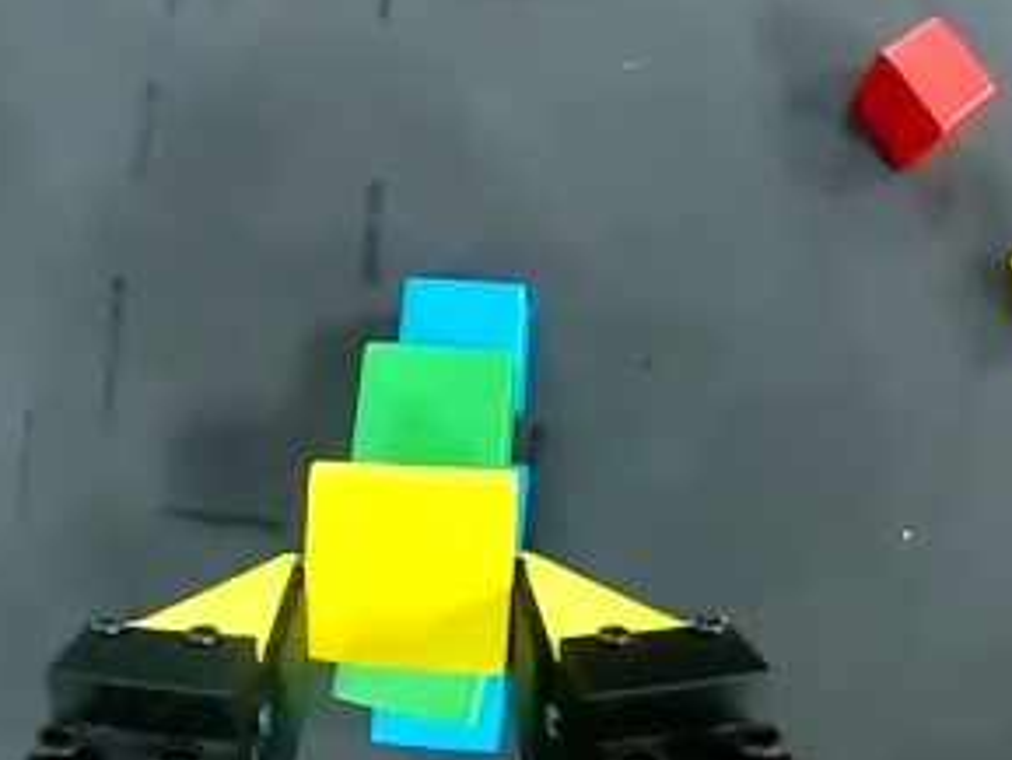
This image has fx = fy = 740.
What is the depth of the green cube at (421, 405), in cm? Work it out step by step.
Actual span: about 3.0 cm
Opposite edges: (357, 402), (511, 410)
Span in the image = sqrt((511 - 357)^2 + (410 - 402)^2) = 154 px
Distance = focal length * actual span / span in the image = 740 * 3.0 / 154 = 14.4 cm
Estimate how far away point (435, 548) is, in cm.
10.0
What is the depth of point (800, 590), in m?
0.168
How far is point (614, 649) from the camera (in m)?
0.076
